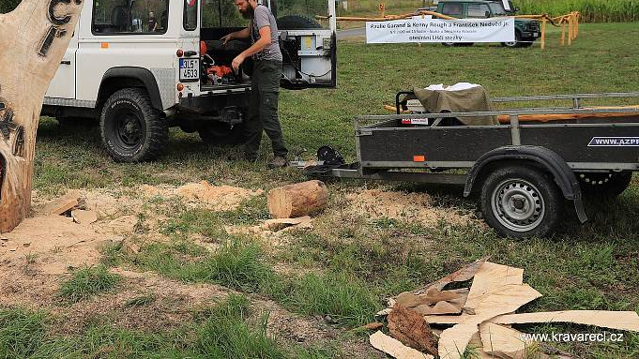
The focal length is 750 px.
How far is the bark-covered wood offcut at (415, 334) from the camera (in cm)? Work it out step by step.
Edge pixels: (387, 318), (438, 339)
Real size ≈ 27.8 cm
Apparent size = √((438 - 387)² + (339 - 318)²) = 55 px
Distance = focal length · real size / apparent size = 750 · 27.8 / 55 = 379.1 cm
